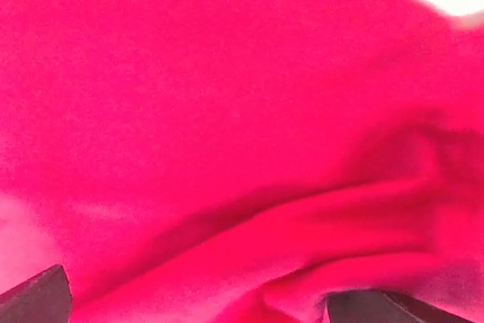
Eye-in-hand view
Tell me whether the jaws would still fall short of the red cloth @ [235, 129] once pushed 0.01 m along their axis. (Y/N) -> Y.
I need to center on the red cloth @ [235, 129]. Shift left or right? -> Right.
